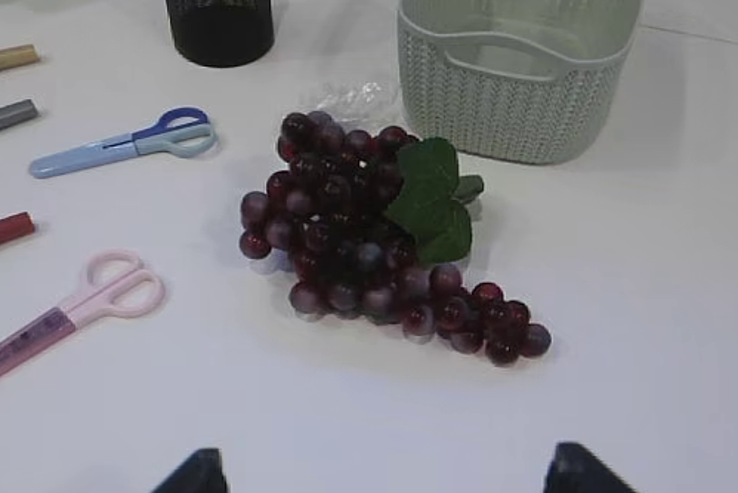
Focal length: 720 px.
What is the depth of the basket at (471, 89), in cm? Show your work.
Real span ≈ 13.7 cm
Edge pixels: (401, 75), (617, 75)
Span in pixels = 617 - 401 = 216 px
Depth = focal length · real span / span in pixels = 720 · 13.7 / 216 = 45.7 cm
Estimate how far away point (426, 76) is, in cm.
46.9
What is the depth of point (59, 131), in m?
0.511
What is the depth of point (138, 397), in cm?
38.2
